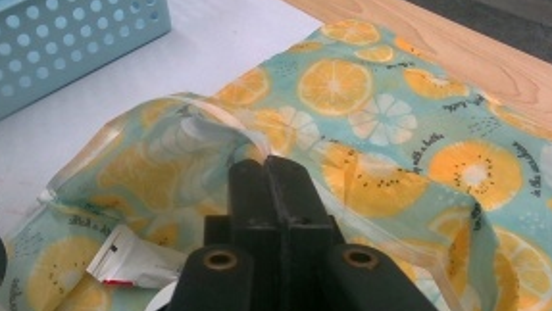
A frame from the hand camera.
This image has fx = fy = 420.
Question: From this vantage point, how far off is point (537, 129)? Roughly is fine. Reply in plain English.
Answer: Estimated at 27 cm.

Question: How far is point (537, 129) from point (141, 87)? Roughly is fine. Reply in plain English.
Answer: ~27 cm

Question: Looking at this photo, what's the depth of point (141, 87)? Roughly is fine. Reply in plain English.
Answer: Somewhere near 33 cm.

Question: Say the depth of point (516, 196). Roughly is fine. Reply in plain English.
Answer: The depth is 25 cm.

Question: Which lies at the greater depth: point (364, 33) or point (274, 208)? Reply in plain English.
Answer: point (364, 33)

Question: Kindly provide the distance between point (297, 68) and point (516, 196). Roughly is fine. Reply in plain English.
Answer: They're about 16 cm apart.

